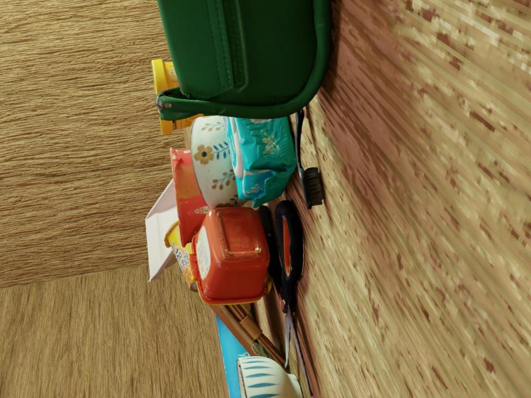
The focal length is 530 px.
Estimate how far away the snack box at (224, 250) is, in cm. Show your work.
Edges: (229, 207), (229, 304)
Real size: about 10.6 cm
Size in the image = 304 - 207 = 97 px
Distance = focal length * real size / size in the image = 530 * 10.6 / 97 = 57.9 cm
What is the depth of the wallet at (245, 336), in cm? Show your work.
Edges: (209, 305), (284, 363)
Real size: about 12.9 cm
Size in the image = sqrt((284 - 209)^2 + (363 - 305)^2) = 95 px
Distance = focal length * real size / size in the image = 530 * 12.9 / 95 = 72.0 cm
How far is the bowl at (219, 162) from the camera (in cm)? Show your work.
Edges: (201, 116), (225, 206)
Real size: about 10.5 cm
Size in the image = sqrt((225 - 201)^2 + (206 - 116)^2) = 93 px
Distance = focal length * real size / size in the image = 530 * 10.5 / 93 = 59.8 cm
